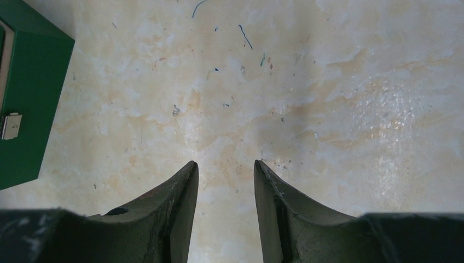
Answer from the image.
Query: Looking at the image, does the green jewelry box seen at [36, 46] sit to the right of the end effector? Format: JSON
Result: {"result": false}
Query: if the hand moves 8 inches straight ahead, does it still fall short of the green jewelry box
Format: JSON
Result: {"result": false}
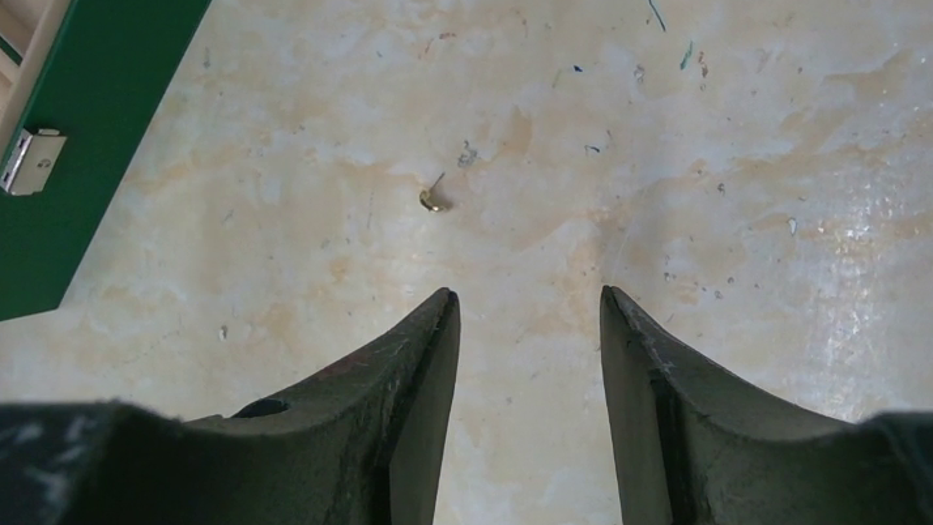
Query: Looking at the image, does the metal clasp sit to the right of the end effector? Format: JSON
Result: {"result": false}
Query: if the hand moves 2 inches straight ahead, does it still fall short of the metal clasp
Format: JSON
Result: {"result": true}
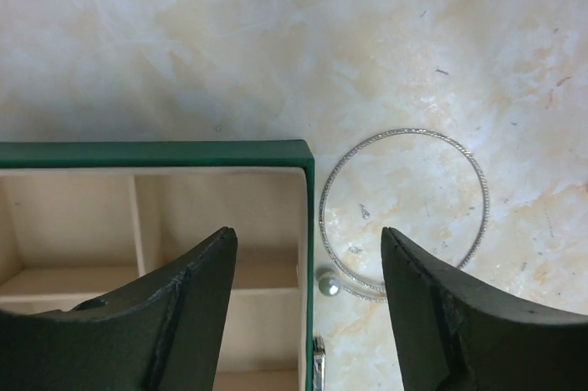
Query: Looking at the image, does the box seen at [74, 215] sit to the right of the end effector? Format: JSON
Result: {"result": false}
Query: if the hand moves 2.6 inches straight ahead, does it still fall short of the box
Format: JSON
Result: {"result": false}
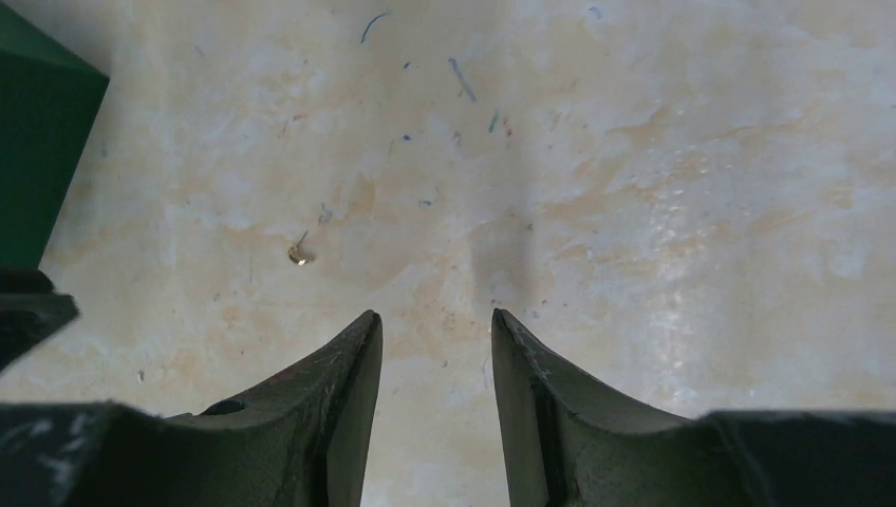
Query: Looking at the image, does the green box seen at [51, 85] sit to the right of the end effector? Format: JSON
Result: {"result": false}
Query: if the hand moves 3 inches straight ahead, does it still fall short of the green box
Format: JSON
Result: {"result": true}
